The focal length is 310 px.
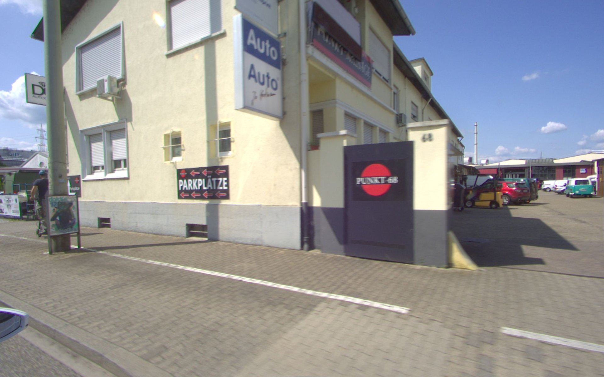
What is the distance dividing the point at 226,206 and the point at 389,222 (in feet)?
13.3

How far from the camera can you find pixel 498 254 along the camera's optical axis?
604cm

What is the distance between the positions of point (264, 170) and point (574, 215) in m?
16.6

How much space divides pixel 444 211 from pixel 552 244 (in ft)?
13.9

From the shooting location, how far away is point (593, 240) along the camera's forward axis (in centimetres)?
794

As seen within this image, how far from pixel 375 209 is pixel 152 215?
687 centimetres

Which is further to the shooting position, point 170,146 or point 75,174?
point 75,174

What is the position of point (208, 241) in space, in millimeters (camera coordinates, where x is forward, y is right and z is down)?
(7792, -2381, 1138)

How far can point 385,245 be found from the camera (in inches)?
215

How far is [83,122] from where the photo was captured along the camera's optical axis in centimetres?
1137

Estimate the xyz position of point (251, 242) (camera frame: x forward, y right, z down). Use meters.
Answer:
(7.14, -1.18, 1.08)

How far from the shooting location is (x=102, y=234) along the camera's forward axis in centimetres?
938

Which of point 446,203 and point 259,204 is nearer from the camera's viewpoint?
point 446,203

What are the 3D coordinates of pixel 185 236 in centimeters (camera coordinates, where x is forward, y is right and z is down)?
(841, -319, 111)

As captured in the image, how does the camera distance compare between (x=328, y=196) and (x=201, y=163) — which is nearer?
(x=328, y=196)

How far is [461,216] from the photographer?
45.9 feet

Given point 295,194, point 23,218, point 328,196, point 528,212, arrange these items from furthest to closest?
point 528,212
point 23,218
point 295,194
point 328,196

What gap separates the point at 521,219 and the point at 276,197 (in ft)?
38.2

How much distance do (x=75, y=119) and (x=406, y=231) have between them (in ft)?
41.6

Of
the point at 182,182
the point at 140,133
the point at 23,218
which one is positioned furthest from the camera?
the point at 23,218

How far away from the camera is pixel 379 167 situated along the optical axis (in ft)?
18.0

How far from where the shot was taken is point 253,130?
23.2 feet

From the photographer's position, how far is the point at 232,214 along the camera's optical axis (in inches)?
294
